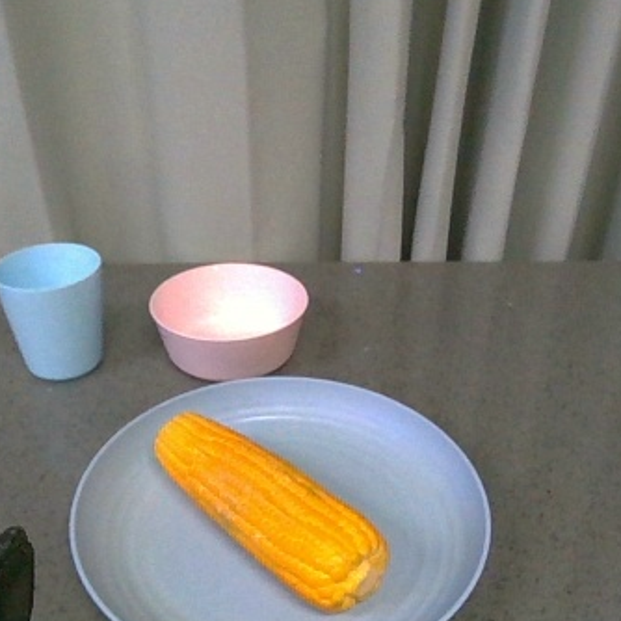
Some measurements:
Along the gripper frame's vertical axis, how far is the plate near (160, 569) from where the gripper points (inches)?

down: 8.2in

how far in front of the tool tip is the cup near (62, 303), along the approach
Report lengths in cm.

~38.6cm

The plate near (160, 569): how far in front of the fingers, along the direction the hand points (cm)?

~20.7cm

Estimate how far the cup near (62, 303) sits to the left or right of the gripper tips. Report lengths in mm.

left: 155mm

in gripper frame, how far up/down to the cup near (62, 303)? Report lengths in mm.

down: 139mm

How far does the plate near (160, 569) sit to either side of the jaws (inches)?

left: 2.7in

